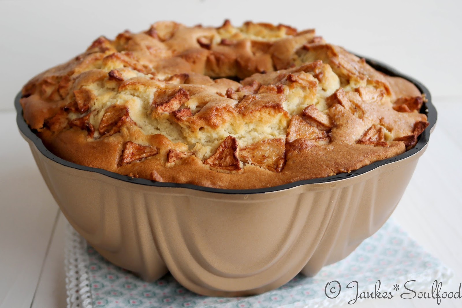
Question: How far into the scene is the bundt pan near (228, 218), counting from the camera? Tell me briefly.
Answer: About 42.0 cm.

